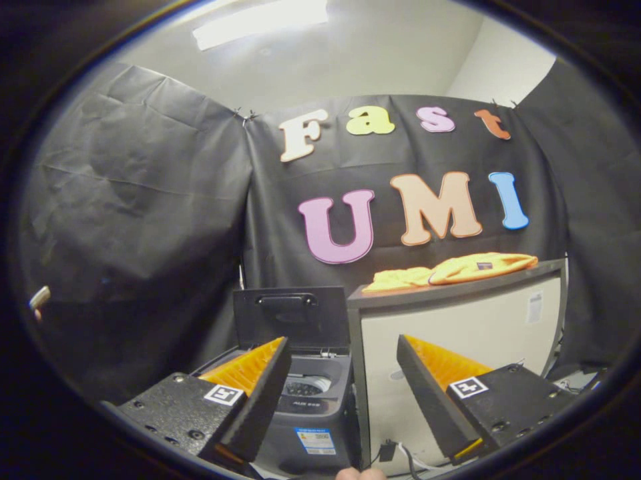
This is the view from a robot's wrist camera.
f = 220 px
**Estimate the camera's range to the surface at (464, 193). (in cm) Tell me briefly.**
The surface at (464, 193) sits about 70.7 cm away.

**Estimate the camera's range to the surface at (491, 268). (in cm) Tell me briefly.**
The surface at (491, 268) sits about 23.9 cm away.

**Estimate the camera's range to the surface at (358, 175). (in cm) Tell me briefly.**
The surface at (358, 175) sits about 83.9 cm away.

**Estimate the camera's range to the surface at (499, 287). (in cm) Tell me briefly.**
The surface at (499, 287) sits about 21.4 cm away.

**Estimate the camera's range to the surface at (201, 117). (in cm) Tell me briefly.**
The surface at (201, 117) sits about 75.1 cm away.

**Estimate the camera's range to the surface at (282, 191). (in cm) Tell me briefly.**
The surface at (282, 191) sits about 91.7 cm away.

